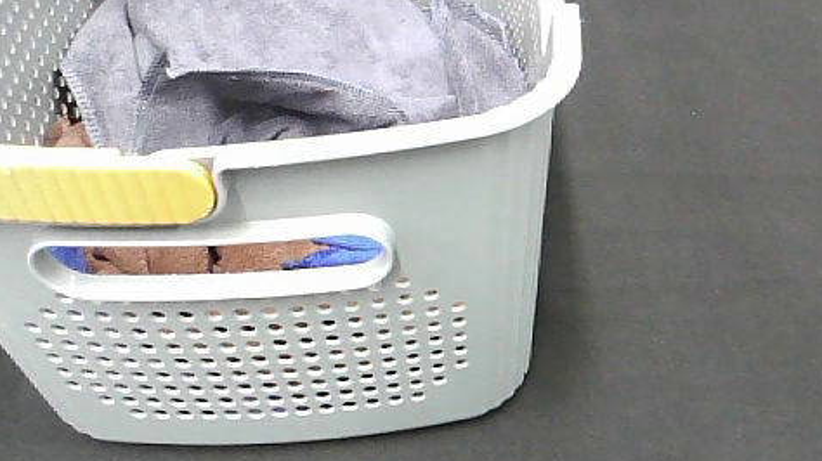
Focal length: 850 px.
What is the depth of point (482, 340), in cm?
36.7
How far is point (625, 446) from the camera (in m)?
0.416
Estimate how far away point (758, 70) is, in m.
0.620
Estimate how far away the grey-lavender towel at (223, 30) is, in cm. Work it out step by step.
Physical size ≈ 22.4 cm
Edges: (71, 46), (475, 6)
Apparent size = √((475 − 71)² + (46 − 6)²) = 406 px
Distance = focal length × physical size / apparent size = 850 × 22.4 / 406 = 46.9 cm
